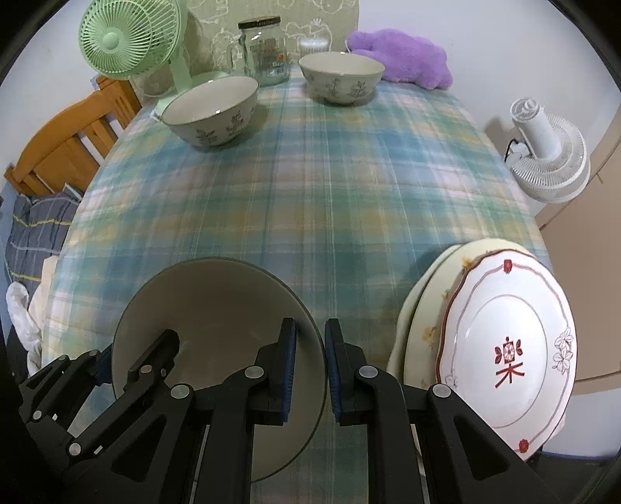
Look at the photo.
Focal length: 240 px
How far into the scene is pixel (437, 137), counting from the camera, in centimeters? Around 27.3 cm
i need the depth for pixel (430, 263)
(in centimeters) Around 19.5 cm
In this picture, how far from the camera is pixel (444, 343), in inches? Around 4.8 in
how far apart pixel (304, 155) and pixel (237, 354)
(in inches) Around 8.5 in
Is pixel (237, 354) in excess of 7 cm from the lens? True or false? True
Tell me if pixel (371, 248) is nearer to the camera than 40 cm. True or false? True
